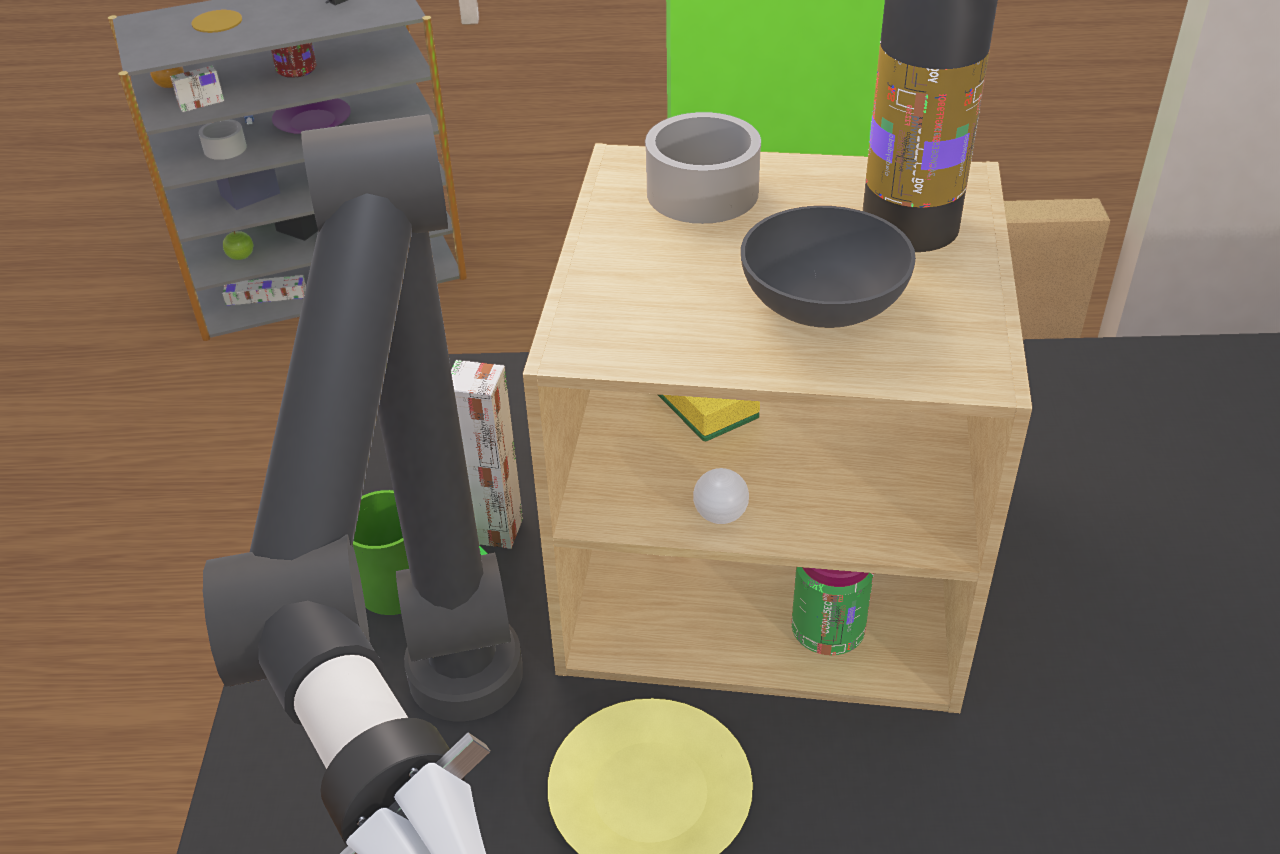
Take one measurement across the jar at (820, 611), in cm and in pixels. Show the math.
Physical size: about 6.2 cm
Endpoints: (792, 609), (867, 615)
Size in pixels = sqrt((867 - 792)^2 + (615 - 609)^2) = 75 px
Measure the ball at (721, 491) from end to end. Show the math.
Physical size: about 4.2 cm
Endpoints: (721, 468), (721, 523)
Size in pixels = 523 - 468 = 55 px
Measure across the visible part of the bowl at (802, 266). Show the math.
Physical size: about 12.2 cm
Endpoints: (742, 266), (914, 266)
Size in pixels = 914 - 742 = 172 px
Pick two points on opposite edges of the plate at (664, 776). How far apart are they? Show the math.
Physical size: about 15.8 cm
Endpoints: (549, 776), (750, 776)
Size in pixels = 750 - 549 = 201 px
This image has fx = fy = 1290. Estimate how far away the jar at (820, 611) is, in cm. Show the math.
Depth = focal length * physical size / size in pixels = 1290 * 6.2 / 75 = 106.6 cm
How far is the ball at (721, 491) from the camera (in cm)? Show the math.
Depth = focal length * physical size / size in pixels = 1290 * 4.2 / 55 = 98.5 cm
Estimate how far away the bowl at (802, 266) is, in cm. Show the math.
Depth = focal length * physical size / size in pixels = 1290 * 12.2 / 172 = 91.5 cm
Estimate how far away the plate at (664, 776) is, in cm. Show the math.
Depth = focal length * physical size / size in pixels = 1290 * 15.8 / 201 = 101.4 cm
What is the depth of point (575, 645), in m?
1.12
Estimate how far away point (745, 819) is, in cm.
98.5
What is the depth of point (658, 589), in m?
1.17
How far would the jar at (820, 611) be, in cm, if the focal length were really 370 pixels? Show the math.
Depth = focal length * physical size / size in pixels = 370 * 6.2 / 75 = 30.6 cm
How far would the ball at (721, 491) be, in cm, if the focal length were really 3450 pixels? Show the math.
Depth = focal length * physical size / size in pixels = 3450 * 4.2 / 55 = 263.5 cm
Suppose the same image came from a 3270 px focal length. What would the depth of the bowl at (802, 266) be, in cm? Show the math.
Depth = focal length * physical size / size in pixels = 3270 * 12.2 / 172 = 231.9 cm
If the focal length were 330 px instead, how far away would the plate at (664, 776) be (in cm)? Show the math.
Depth = focal length * physical size / size in pixels = 330 * 15.8 / 201 = 25.9 cm
